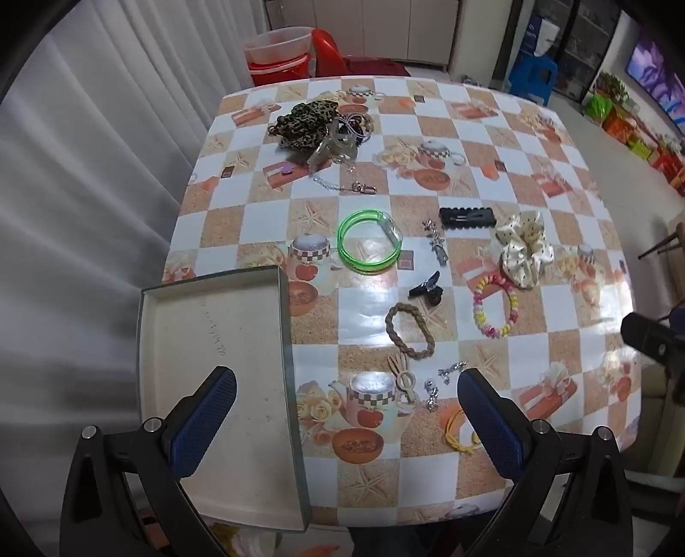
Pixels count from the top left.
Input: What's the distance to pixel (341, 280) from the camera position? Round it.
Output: 30 centimeters.
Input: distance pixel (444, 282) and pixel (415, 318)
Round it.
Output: 6 centimeters.
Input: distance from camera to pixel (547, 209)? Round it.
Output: 31 centimeters.
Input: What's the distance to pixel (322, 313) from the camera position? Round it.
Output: 29 centimeters.
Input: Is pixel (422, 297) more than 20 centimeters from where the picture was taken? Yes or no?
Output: Yes.
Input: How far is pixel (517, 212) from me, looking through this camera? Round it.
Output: 31 centimeters.
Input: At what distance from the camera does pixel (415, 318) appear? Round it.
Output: 28 centimeters.
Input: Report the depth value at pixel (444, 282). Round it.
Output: 29 centimeters.
